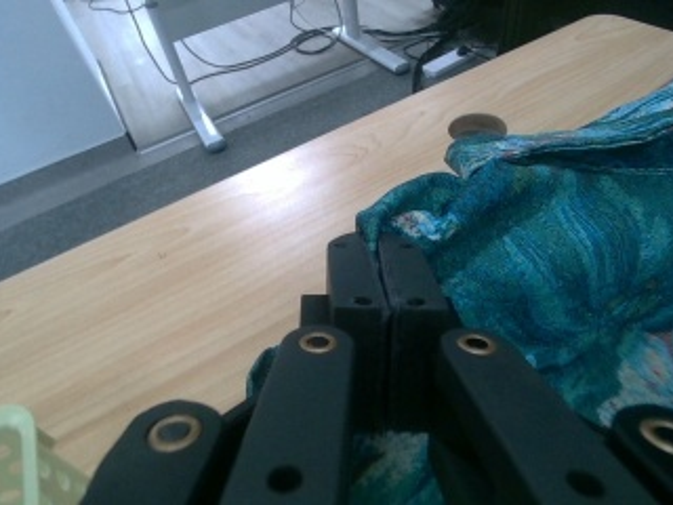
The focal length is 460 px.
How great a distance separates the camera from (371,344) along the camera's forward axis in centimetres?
8.1

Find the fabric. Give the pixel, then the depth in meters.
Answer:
[619, 274], 0.106 meters

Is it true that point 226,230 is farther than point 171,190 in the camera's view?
No

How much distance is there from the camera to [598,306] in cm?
11.0

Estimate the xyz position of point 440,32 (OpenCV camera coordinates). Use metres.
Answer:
(0.425, -0.899, 1.860)

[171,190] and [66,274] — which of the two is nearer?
[66,274]

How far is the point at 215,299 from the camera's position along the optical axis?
0.312m

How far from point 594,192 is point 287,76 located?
1.889 m

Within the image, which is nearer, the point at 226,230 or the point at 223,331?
the point at 223,331

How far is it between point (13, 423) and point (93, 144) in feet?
5.348

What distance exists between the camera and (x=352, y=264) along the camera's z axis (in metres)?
0.096

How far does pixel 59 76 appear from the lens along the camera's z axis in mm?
1392

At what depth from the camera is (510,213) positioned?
10.7cm

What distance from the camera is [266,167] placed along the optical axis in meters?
0.406

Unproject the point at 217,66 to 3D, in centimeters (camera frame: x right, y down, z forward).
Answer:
(-52.7, -82.6, 199.7)

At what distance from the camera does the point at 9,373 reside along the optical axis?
0.966 feet

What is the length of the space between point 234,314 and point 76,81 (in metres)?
1.481

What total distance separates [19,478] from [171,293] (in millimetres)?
145
